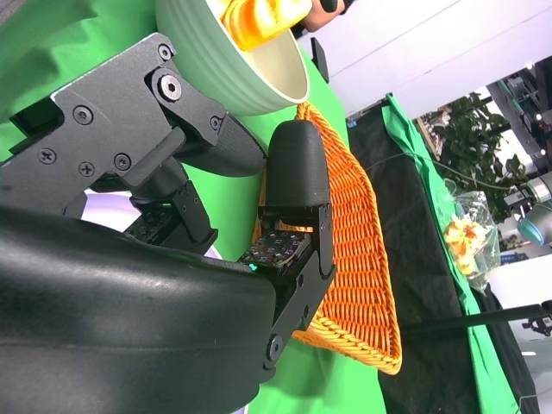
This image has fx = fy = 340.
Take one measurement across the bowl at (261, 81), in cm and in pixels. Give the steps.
Actual size ≈ 17.7 cm
Opposite edges: (158, 27), (308, 92)
Size in pixels = √((308 - 158)² + (92 - 27)²) = 163 px
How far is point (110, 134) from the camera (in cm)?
9.0
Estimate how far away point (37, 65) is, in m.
0.23
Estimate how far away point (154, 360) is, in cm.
7.1
